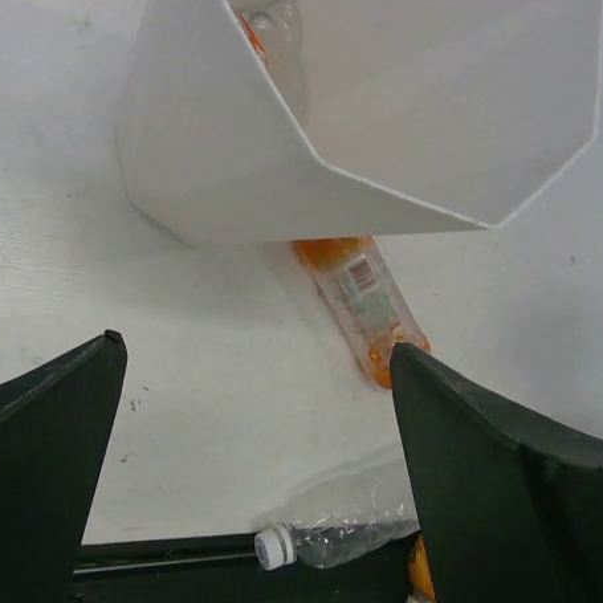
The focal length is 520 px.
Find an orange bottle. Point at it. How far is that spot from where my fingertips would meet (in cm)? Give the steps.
Where the fingertips would meet: at (255, 351), depth ≈ 14.9 cm
Orange bottle: at (347, 268), depth ≈ 45.4 cm
Ahead = object depth - fingertip depth = 45.4 - 14.9 = 30.5 cm
Right of the fingertips ≈ 7.0 cm
Down from the fingertips ≈ -3.7 cm
Total distance = √(ahead² + right² + down²) = √(30.5² + 7.0² + (-3.7)²) = 31.5 cm
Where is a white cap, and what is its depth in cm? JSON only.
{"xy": [273, 544], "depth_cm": 42.6}
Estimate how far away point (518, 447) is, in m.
0.076
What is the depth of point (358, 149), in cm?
39.0
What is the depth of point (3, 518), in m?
0.084
